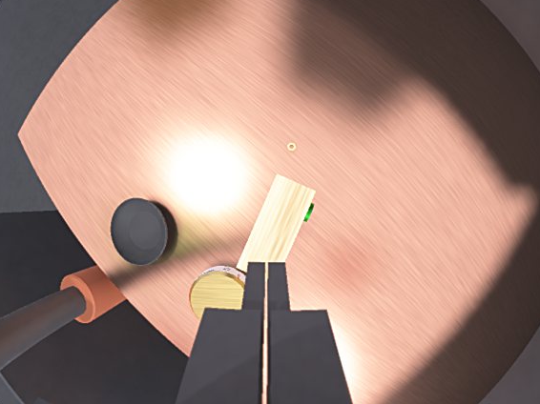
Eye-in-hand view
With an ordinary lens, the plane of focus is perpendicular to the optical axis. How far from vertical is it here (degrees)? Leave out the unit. 88
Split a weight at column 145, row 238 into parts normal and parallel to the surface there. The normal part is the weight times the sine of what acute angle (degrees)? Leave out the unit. 90
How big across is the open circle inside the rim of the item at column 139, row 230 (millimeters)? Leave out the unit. 93
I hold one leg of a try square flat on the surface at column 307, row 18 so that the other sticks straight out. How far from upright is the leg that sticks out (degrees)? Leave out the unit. 0
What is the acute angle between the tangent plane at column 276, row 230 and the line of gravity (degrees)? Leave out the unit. 90
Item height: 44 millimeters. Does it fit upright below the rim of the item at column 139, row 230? No.
